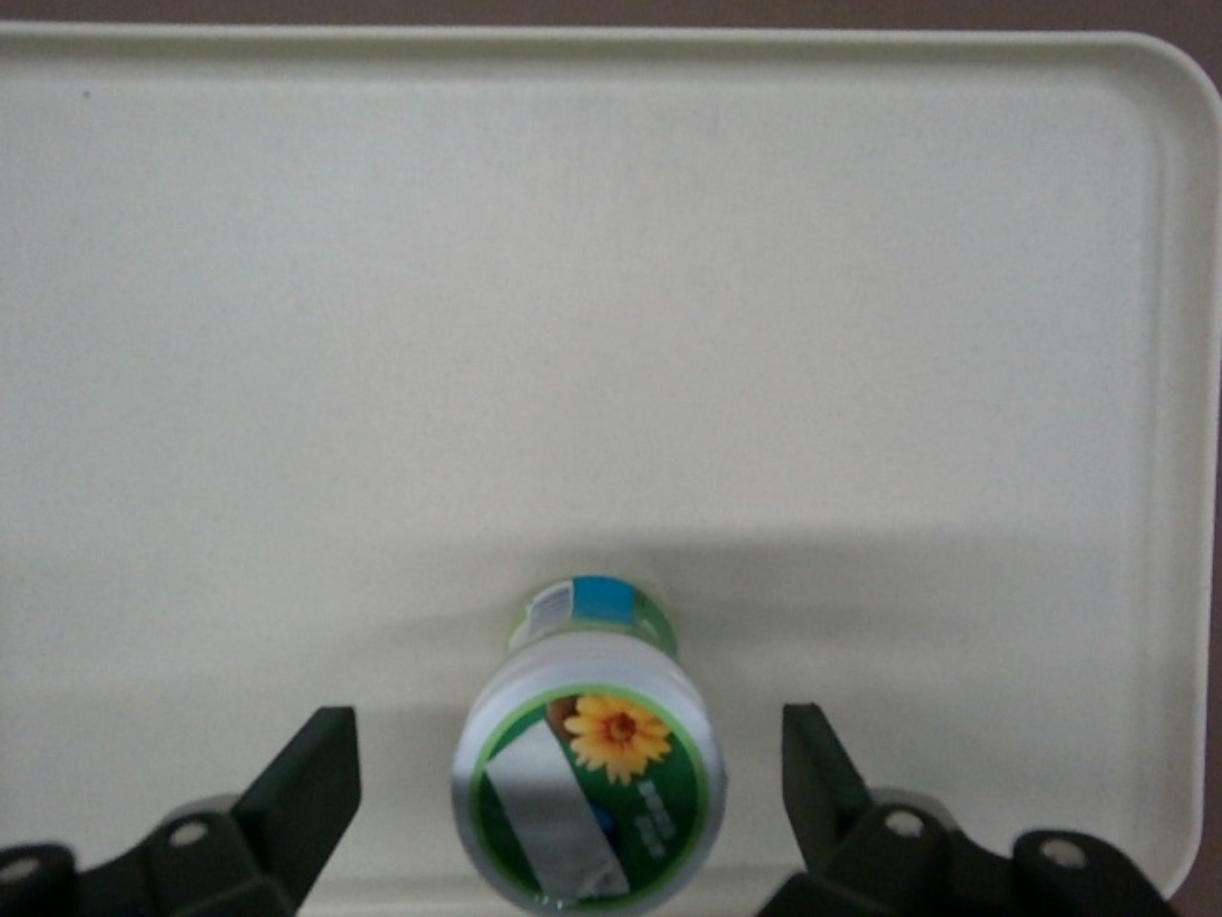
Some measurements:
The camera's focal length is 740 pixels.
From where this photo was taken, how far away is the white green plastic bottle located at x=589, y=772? roughly 14.0 centimeters
